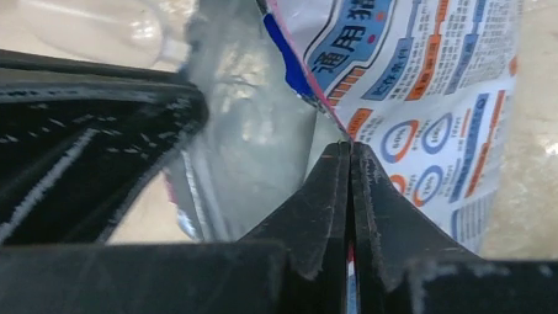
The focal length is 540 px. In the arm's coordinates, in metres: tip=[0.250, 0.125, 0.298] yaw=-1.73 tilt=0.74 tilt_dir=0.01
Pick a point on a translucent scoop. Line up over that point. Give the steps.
Translucent scoop: pixel (94, 21)
Where the gripper would land: (380, 137)
Gap right in the picture ≈ -0.268 m
Gap up in the picture ≈ 0.060 m
Picture right, in the arm's axes = (cos(yaw), sin(yaw)) = (cos(-1.73), sin(-1.73)) = (-0.159, -0.987)
Picture up, in the arm's axes = (-sin(yaw), cos(yaw)) = (0.987, -0.159)
Move = gap right · picture right + gap up · picture up = -0.268 · (-0.159, -0.987) + 0.060 · (0.987, -0.159) = (0.102, 0.255) m
Target = tip + move = (0.250, 0.125) + (0.102, 0.255) = (0.352, 0.380) m
Distance to move = √(0.102² + 0.255²) = 0.275 m
Lined up already (within 0.02 m)? 0.275 ≥ 0.02, so no
